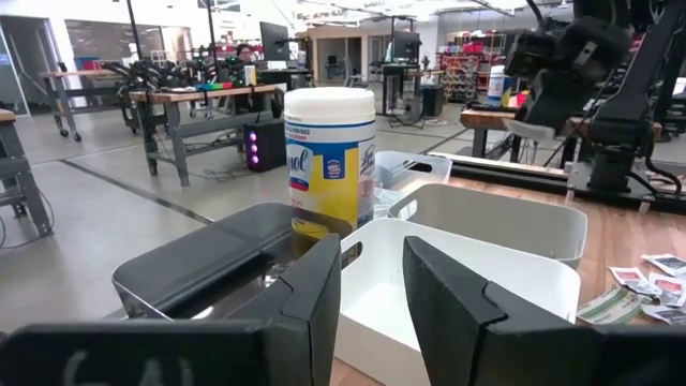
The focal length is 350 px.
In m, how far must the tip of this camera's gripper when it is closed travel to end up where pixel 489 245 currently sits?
0.251

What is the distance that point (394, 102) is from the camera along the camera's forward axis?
5523 mm

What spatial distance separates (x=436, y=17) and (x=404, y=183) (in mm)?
5384

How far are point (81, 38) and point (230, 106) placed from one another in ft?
10.418

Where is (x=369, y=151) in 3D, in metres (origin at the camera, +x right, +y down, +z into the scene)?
(0.027, -0.051, 0.399)

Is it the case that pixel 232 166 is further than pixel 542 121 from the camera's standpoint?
Yes

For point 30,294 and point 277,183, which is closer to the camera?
point 30,294

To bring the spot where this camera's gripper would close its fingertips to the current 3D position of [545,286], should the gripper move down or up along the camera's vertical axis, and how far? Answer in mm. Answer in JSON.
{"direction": "down", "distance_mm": 60}

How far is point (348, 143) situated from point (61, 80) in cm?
557.9

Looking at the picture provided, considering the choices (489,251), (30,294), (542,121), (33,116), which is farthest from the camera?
(33,116)

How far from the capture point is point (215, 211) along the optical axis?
2605 millimetres

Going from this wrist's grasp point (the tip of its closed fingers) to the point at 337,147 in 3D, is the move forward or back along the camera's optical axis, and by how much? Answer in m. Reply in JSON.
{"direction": "forward", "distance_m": 0.262}

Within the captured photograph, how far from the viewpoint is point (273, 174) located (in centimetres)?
341.3

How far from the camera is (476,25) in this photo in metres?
5.001

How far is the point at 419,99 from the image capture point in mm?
5421

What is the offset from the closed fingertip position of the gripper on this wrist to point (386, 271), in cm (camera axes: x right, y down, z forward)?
(3.7, 6.7, 28.9)

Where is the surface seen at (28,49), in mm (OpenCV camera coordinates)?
(-4482, -2078, 4874)

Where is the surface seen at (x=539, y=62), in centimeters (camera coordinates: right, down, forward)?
(24.4, -16.8, 43.2)

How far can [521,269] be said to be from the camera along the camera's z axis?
313 millimetres

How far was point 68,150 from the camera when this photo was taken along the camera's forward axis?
13.690ft

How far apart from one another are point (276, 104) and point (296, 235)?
3.452m

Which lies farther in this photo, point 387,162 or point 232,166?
point 232,166

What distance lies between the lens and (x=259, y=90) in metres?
3.447

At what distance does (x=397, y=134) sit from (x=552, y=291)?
476.8 cm

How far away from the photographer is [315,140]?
1.207ft

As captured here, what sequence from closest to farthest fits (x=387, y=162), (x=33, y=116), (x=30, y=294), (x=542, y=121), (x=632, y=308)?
1. (x=632, y=308)
2. (x=542, y=121)
3. (x=387, y=162)
4. (x=30, y=294)
5. (x=33, y=116)

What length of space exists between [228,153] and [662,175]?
12.981 ft
